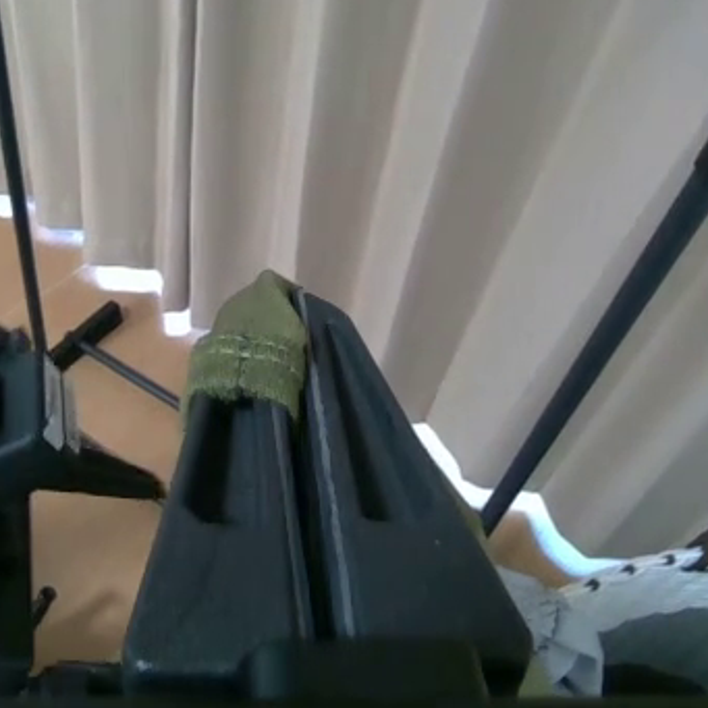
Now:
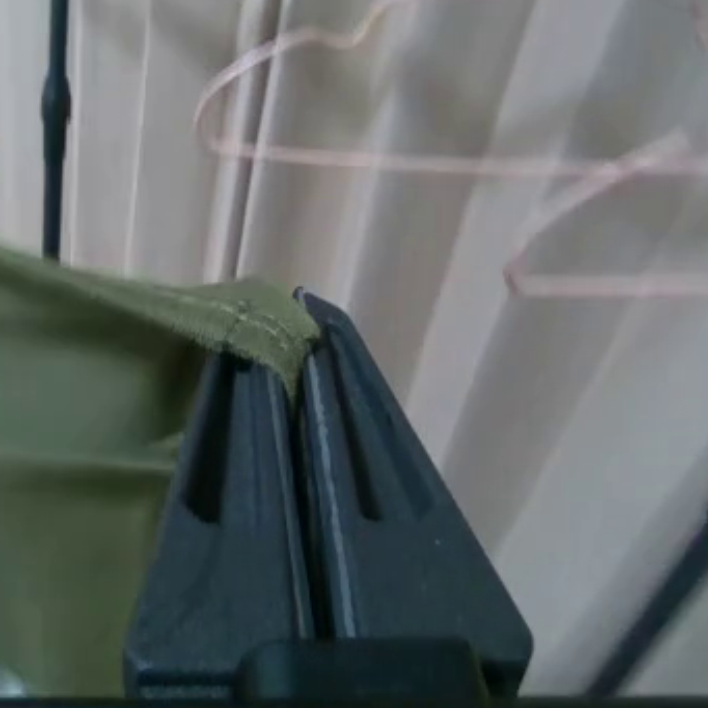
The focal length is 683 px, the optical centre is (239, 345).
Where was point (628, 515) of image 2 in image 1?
[612, 236]
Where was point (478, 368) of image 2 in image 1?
[461, 101]
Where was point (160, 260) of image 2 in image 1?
[115, 30]
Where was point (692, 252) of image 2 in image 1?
out of view
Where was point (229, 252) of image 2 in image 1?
[187, 8]
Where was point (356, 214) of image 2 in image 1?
out of view
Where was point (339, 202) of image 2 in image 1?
out of view
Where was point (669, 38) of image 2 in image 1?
out of view
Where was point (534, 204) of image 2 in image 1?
out of view
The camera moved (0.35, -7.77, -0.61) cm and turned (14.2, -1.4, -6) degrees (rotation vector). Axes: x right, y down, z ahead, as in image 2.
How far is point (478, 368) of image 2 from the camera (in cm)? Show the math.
Match in image 1: (461, 101)
Lens distortion: small
Corrected for the turn = (461, 101) rotated by (-14.2, 1.4, 6) degrees = (483, 302)
Shift in y = 302 - 368 = -66 px
Pixels from centre = 302 - 345 = -43 px
Depth = (focal length * move down - pixels from centre * move ahead) / shift = (683 * (-7.77) - (-43) * (-0.61)) / (-66) = (-5306.91 - 26.23) / (-66) = -5333.14 / (-66) = 80.8 cm
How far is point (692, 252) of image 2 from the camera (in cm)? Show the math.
Match in image 1: out of view, so can't triangulate
Depth ~ 61.4 cm
